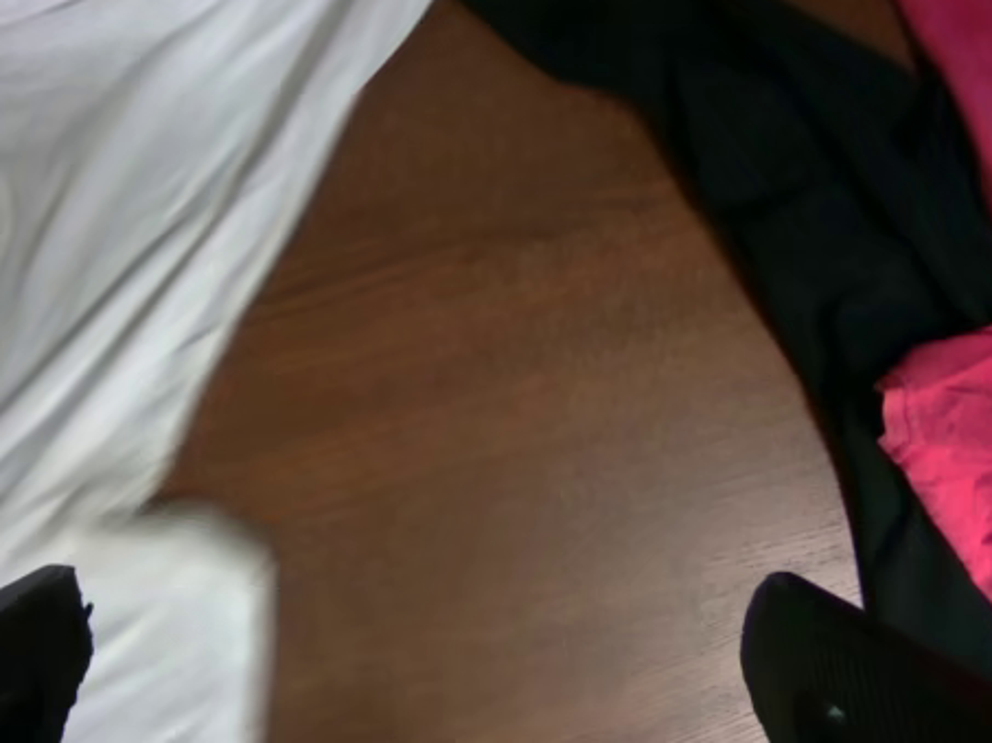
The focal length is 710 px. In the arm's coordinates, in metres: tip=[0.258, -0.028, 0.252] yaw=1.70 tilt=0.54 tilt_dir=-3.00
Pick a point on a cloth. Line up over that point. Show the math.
Cloth: at (29, 128)
Spot straight below the gripper: (419, 474)
Gap right in the picture ≈ -0.208 m
Gap up in the picture ≈ 0.180 m
Picture right, in the arm's axes = (cos(yaw), sin(yaw)) = (cos(1.70), sin(1.70)) = (-0.129, 0.992)
Picture up, in the arm's axes = (-sin(yaw), cos(yaw)) = (-0.992, -0.129)
Move = gap right · picture right + gap up · picture up = -0.208 · (-0.129, 0.992) + 0.180 · (-0.992, -0.129) = (-0.152, -0.230) m
New position = tip + move = (0.258, -0.028) + (-0.152, -0.230) = (0.106, -0.258) m
Distance to move = √((-0.152)² + (-0.230)²) = 0.276 m
Lined up before the move (within 0.02 m)? 0.276 ≥ 0.02, so no
